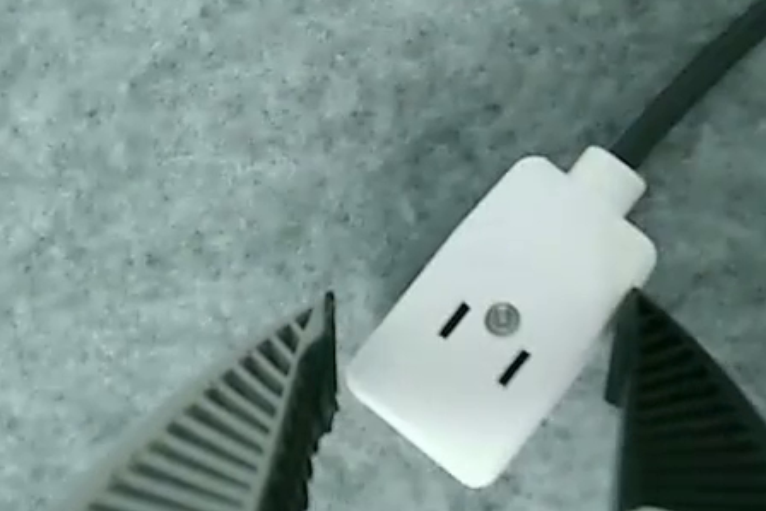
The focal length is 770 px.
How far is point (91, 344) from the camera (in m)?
0.154
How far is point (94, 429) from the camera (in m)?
0.155
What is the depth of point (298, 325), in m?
0.116
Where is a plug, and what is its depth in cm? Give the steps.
Location: (494, 328)
Edge pixels: (409, 438), (625, 165)
Apparent size = sqrt((625 - 409)**2 + (438 - 165)**2) = 348 px
Actual size ~ 5.6 cm
Depth = focal length * actual size / apparent size = 770 * 5.6 / 348 = 12.4 cm
